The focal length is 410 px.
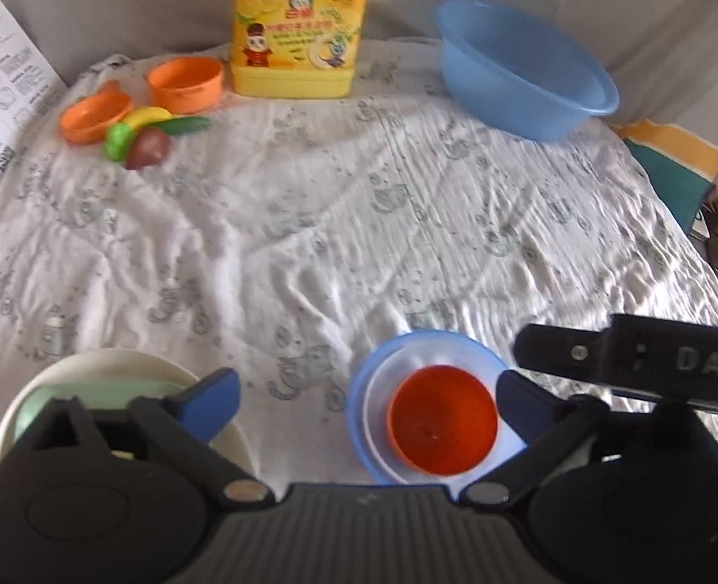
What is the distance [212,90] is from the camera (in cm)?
40.5

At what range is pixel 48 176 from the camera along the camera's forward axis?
33.4cm

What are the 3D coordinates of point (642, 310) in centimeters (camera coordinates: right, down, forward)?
(27.7, 2.2, 33.4)

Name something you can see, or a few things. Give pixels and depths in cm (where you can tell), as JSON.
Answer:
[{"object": "yellow detergent jug", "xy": [301, 11], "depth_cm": 36.4}, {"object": "orange bowl", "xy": [442, 427]}, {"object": "white plate", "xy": [8, 427]}, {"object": "blue bowl", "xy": [362, 388]}, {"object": "large blue basin", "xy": [523, 72]}, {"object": "pale green plate", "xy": [102, 391], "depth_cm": 22.1}]

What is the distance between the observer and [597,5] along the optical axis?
0.46 meters

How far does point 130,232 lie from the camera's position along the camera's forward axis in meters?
0.31

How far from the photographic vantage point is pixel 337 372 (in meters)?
0.27

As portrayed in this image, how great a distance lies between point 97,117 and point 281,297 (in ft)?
1.12

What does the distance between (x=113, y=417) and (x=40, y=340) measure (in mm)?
237

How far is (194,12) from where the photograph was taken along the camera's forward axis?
46.6cm

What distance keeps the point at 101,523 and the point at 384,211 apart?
0.34 m

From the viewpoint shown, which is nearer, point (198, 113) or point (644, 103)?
point (198, 113)

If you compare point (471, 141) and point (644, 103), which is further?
point (644, 103)

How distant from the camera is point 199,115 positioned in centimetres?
40.7

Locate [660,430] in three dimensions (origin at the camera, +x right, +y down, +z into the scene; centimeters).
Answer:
(7.1, 3.4, 7.4)

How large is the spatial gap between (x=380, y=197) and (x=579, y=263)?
205 mm

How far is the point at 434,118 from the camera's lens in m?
0.46

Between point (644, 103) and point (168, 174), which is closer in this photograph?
point (168, 174)
